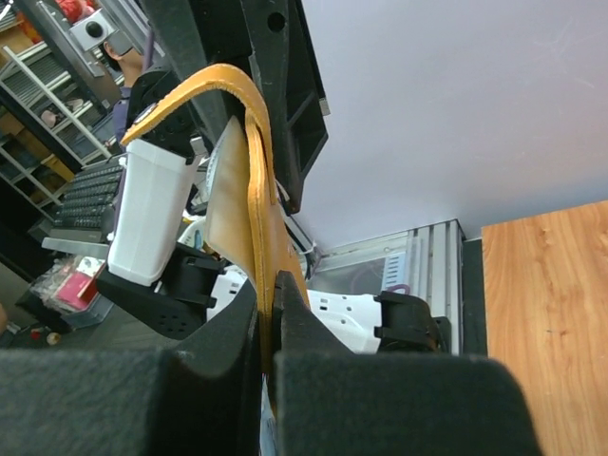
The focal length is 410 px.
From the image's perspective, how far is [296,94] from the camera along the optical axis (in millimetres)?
199

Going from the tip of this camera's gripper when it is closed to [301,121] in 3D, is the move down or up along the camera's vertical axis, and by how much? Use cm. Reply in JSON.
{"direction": "up", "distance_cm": 7.2}

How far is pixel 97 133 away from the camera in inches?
156.58

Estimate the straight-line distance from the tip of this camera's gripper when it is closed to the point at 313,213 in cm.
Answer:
65.7

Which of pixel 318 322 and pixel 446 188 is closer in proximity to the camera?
pixel 318 322

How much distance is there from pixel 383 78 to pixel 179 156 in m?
0.38

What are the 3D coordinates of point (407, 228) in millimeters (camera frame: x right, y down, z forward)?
(193, 1, 774)

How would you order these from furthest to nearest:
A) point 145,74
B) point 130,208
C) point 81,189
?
point 81,189 > point 130,208 > point 145,74

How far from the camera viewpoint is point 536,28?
1.660ft

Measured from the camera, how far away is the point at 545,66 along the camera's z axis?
1.740 feet

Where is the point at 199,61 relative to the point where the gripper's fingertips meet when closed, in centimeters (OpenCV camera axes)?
(-3.4, -9.0, 2.4)

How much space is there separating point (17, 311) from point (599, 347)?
4366mm

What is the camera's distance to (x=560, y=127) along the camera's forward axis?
1.894 ft

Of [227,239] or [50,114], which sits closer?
[227,239]

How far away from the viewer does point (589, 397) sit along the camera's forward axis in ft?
1.44

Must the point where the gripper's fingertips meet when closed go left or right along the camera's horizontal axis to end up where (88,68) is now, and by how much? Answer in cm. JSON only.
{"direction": "left", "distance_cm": 30.7}

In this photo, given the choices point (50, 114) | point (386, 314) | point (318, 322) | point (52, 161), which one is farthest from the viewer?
point (52, 161)

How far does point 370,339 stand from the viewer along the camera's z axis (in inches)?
17.58

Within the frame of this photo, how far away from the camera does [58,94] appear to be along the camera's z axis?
12.415 feet

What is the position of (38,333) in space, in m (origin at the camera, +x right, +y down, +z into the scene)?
(-2.349, 0.937, 3.514)

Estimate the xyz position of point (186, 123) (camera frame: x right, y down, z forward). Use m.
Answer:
(-0.086, -0.077, 0.295)

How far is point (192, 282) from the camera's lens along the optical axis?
1.495 ft

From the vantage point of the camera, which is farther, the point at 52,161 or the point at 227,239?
the point at 52,161

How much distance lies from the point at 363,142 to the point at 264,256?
1.919ft

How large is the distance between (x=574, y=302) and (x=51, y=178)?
4.85 m

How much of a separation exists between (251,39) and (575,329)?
0.52m

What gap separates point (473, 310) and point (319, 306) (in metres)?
0.27
